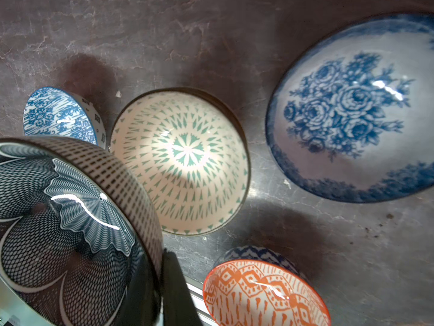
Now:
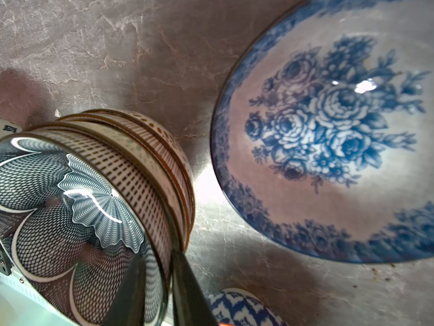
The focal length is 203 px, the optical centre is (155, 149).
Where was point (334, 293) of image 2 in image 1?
[335, 249]
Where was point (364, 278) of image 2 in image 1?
[359, 236]
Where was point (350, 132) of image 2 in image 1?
[358, 120]
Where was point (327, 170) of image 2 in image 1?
[340, 147]
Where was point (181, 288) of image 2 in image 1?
on the gripper
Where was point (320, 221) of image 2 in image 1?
[335, 179]
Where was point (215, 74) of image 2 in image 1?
[261, 71]
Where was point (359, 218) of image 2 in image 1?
[362, 177]
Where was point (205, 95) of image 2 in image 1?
[250, 87]
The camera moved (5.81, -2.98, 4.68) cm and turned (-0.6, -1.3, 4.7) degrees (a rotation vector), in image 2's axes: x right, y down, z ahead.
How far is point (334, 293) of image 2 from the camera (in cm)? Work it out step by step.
Same point in image 1: (335, 249)
Lens distortion: small, but non-square pixels can throw off triangulation
Estimated depth ≈ 17.0 cm
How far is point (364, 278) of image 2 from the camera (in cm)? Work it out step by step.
Same point in image 1: (359, 236)
Lens distortion: small, but non-square pixels can throw off triangulation
Estimated depth ≈ 15.7 cm
